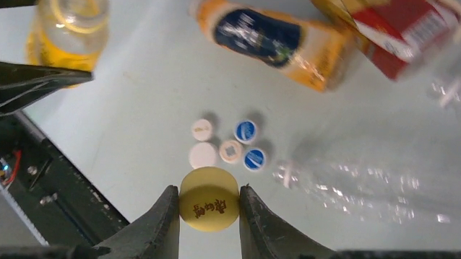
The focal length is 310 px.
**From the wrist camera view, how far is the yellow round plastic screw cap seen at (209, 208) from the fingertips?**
1.7 cm.

